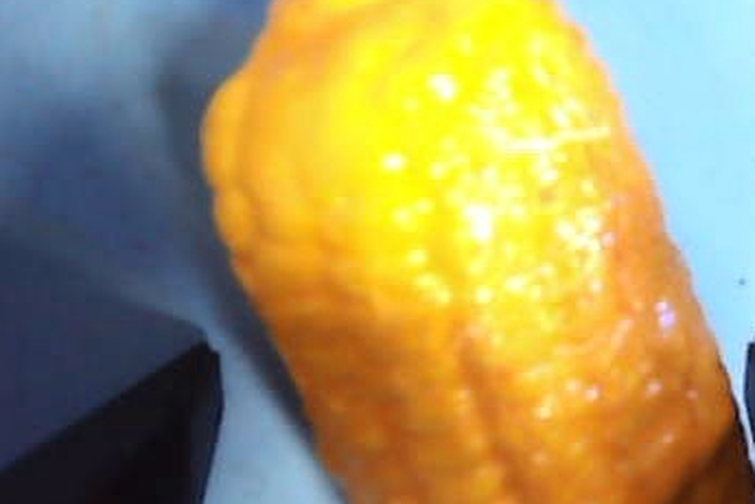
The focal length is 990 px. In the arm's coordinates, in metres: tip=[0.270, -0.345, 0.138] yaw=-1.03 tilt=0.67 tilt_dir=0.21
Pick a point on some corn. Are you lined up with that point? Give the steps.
Corn: pixel (482, 323)
Where the gripper would land, going straight down: (494, 367)
Offset right in the picture ≈ -0.008 m
Offset up in the picture ≈ 0.004 m
Picture right, in the arm's axes = (cos(yaw), sin(yaw)) = (cos(-1.03), sin(-1.03)) = (0.515, -0.857)
Picture up, in the arm's axes = (-sin(yaw), cos(yaw)) = (0.857, 0.515)
Move = offset right × picture right + offset up × picture up = -0.008 × (0.515, -0.857) + 0.004 × (0.857, 0.515) = (-0.001, 0.009) m
Goal = tip + move = (0.270, -0.345) + (-0.001, 0.009) = (0.269, -0.336) m
Length of the move = √((-0.001)² + 0.009²) = 0.009 m
Lined up (within 0.02 m)? 0.009 < 0.02, so yes
